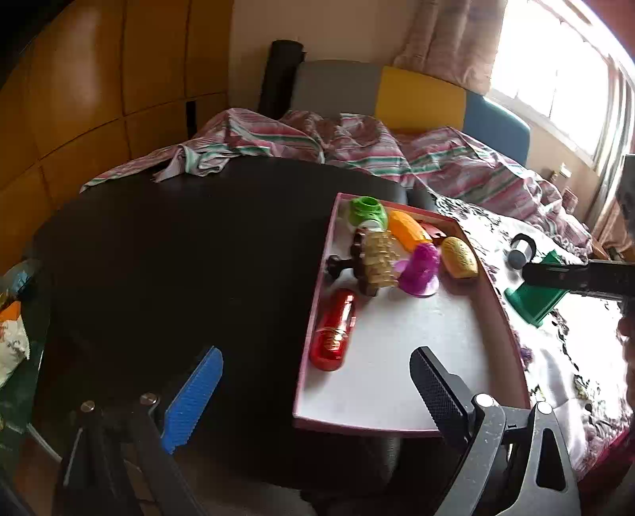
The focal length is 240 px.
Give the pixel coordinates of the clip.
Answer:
[532, 301]

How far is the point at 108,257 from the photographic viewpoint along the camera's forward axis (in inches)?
10.07

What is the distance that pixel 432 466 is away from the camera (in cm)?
12.4

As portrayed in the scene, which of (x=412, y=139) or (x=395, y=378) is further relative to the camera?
(x=412, y=139)

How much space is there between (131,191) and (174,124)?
2.296 ft

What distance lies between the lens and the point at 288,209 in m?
0.36

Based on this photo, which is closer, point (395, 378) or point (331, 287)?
point (395, 378)

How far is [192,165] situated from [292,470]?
0.56 metres

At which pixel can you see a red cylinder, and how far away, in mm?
(333, 337), 169 mm

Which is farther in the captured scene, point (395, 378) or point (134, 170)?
point (134, 170)

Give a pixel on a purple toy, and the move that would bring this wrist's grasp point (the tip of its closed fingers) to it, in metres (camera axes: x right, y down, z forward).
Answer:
[422, 268], offset (0.108, -0.044, 0.099)

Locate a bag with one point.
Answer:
(12, 329)

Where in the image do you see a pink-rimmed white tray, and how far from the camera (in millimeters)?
(397,357), 186 millimeters

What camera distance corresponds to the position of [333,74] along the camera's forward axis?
77.6cm

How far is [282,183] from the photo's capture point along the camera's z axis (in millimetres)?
429

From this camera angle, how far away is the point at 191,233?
0.983ft

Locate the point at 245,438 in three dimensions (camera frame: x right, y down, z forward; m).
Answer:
(-0.049, 0.113, 0.139)

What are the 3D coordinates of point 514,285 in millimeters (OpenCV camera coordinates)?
(301, 13, 279)

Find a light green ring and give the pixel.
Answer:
(366, 212)

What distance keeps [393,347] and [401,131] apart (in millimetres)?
952

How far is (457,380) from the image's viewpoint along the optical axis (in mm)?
78

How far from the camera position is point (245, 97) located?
1095mm

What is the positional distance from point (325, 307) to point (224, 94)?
1496mm
